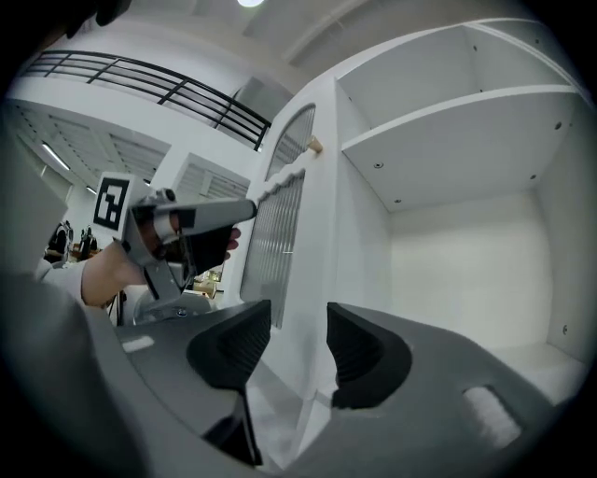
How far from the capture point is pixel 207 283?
4480mm

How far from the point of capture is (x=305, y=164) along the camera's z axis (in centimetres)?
21.4

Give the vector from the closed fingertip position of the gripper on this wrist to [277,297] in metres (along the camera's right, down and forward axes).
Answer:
(-0.024, 0.035, 0.086)

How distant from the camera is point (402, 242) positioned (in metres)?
0.278

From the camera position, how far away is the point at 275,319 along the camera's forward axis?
181 mm

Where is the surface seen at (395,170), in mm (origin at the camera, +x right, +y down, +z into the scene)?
(153, -105, 187)

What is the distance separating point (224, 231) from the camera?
0.165m

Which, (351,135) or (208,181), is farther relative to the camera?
(208,181)

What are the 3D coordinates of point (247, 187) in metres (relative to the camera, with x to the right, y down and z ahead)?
(-0.680, -0.655, 1.752)

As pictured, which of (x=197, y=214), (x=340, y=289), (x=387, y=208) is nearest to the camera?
(x=197, y=214)

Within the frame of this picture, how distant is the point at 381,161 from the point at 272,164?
10.61 inches

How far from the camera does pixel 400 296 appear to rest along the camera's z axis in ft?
0.822

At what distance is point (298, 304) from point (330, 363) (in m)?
0.083

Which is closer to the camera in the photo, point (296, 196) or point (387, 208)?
point (296, 196)

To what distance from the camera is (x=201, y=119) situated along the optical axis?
1.316 m

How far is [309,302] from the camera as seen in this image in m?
0.136

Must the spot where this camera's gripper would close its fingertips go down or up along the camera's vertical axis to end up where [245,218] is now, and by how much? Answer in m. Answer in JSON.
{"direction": "up", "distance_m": 0.072}

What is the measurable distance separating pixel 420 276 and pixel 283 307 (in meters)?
0.277

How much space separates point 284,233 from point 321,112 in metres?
0.256

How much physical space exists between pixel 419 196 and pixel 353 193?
0.172m

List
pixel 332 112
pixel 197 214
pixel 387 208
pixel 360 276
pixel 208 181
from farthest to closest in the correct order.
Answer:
pixel 208 181, pixel 387 208, pixel 332 112, pixel 360 276, pixel 197 214

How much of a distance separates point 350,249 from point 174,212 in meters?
0.193

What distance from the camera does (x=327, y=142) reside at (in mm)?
187

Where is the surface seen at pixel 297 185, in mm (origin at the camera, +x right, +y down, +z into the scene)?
(-3, -86, 228)

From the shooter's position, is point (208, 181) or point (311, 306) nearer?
point (311, 306)

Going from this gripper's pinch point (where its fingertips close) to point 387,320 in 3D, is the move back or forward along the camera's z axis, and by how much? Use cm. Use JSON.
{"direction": "back", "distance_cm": 5.0}

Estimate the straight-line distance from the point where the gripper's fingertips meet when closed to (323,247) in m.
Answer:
0.064
